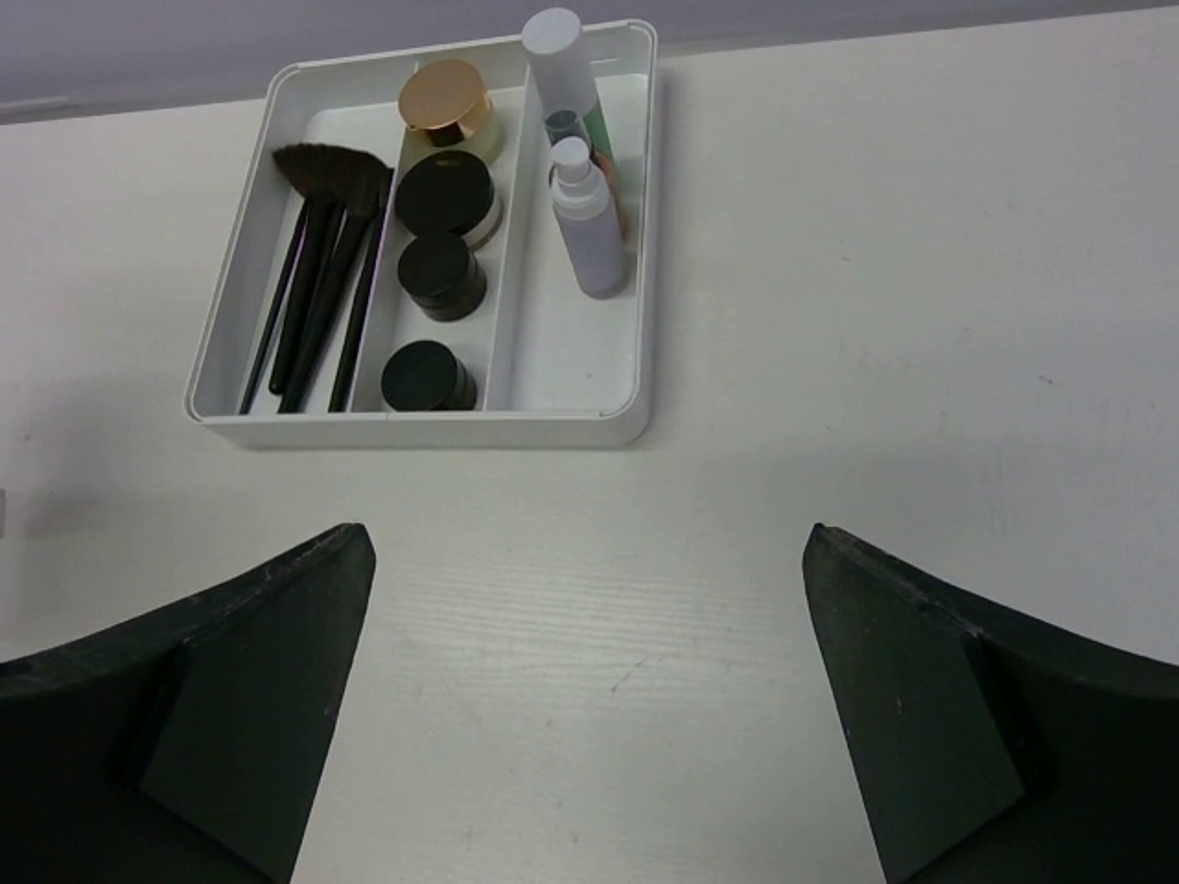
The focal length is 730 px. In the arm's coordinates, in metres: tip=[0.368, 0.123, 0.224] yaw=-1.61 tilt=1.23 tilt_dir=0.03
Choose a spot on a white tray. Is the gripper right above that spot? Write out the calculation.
White tray: pixel (426, 430)
Where the gripper would land: (684, 646)
Error right in the picture ≈ -0.131 m
Error up in the picture ≈ 0.114 m
Picture right, in the arm's axes = (cos(yaw), sin(yaw)) = (cos(-1.61), sin(-1.61)) = (-0.039, -0.999)
Picture up, in the arm's axes = (-sin(yaw), cos(yaw)) = (0.999, -0.039)
Move = error right × picture right + error up × picture up = -0.131 × (-0.039, -0.999) + 0.114 × (0.999, -0.039) = (0.119, 0.126) m
New position = tip + move = (0.368, 0.123) + (0.119, 0.126) = (0.487, 0.249) m
Distance to move = √(0.119² + 0.126²) = 0.173 m
Lined up (within 0.02 m)? 0.173 ≥ 0.02, so no
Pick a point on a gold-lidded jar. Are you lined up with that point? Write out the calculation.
Gold-lidded jar: pixel (444, 102)
Where the gripper would land: (684, 646)
Error right in the picture ≈ -0.126 m
Error up in the picture ≈ 0.324 m
Picture right, in the arm's axes = (cos(yaw), sin(yaw)) = (cos(-1.61), sin(-1.61)) = (-0.039, -0.999)
Picture up, in the arm's axes = (-sin(yaw), cos(yaw)) = (0.999, -0.039)
Move = error right × picture right + error up × picture up = -0.126 × (-0.039, -0.999) + 0.324 × (0.999, -0.039) = (0.329, 0.113) m
New position = tip + move = (0.368, 0.123) + (0.329, 0.113) = (0.697, 0.236) m
Distance to move = √(0.329² + 0.113²) = 0.348 m
Lined up (within 0.02 m)? 0.348 ≥ 0.02, so no
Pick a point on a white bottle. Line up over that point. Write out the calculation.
White bottle: pixel (590, 221)
Where the gripper would land: (684, 646)
Error right in the picture ≈ -0.029 m
Error up in the picture ≈ 0.198 m
Picture right, in the arm's axes = (cos(yaw), sin(yaw)) = (cos(-1.61), sin(-1.61)) = (-0.039, -0.999)
Picture up, in the arm's axes = (-sin(yaw), cos(yaw)) = (0.999, -0.039)
Move = error right × picture right + error up × picture up = -0.029 × (-0.039, -0.999) + 0.198 × (0.999, -0.039) = (0.199, 0.021) m
New position = tip + move = (0.368, 0.123) + (0.199, 0.021) = (0.567, 0.144) m
Distance to move = √(0.199² + 0.021²) = 0.200 m
Lined up before the move (within 0.02 m)? 0.200 ≥ 0.02, so no
